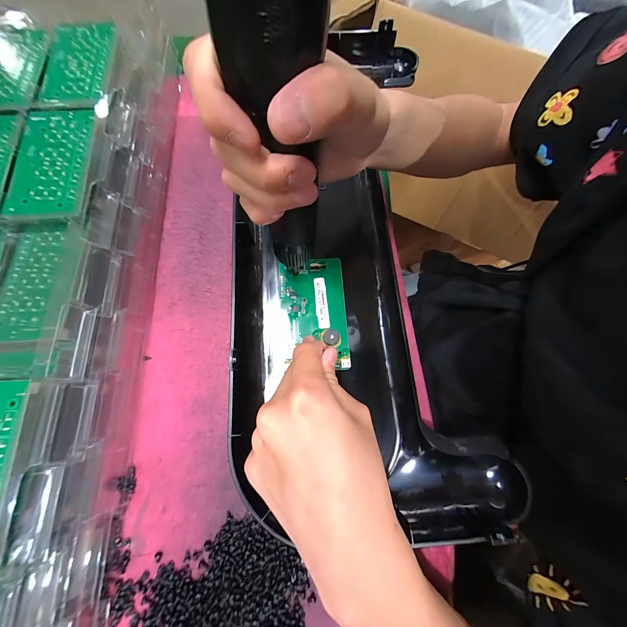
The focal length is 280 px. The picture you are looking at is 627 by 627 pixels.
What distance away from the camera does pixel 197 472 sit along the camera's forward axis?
0.230 meters

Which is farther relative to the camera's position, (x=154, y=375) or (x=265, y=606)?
(x=154, y=375)

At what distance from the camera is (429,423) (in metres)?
0.237

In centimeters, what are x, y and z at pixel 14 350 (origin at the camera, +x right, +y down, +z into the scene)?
(-21.3, 2.6, 20.5)

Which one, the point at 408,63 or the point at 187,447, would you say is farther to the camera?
the point at 408,63

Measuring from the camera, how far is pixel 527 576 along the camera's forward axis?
0.768ft

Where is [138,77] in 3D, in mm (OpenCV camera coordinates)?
(-178, -242, 285)

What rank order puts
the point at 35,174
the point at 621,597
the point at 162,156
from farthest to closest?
1. the point at 162,156
2. the point at 35,174
3. the point at 621,597

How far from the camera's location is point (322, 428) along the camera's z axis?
0.487 feet

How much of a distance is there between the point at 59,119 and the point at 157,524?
13.78 inches

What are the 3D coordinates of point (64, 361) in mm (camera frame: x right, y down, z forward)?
(-178, 34, 205)

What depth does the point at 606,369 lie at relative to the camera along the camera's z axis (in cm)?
21.8

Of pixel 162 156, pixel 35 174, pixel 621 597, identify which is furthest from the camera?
pixel 162 156

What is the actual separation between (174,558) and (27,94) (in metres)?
0.419

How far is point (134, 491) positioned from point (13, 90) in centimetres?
37.6

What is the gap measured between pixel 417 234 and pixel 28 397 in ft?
2.404

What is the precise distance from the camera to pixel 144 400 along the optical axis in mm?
246

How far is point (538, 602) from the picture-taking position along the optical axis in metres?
0.205

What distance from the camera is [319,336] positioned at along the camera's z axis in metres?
0.251

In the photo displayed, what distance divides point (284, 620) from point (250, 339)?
199mm

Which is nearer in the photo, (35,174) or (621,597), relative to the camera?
(621,597)

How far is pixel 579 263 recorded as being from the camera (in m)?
0.234

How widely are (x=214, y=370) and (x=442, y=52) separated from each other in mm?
499
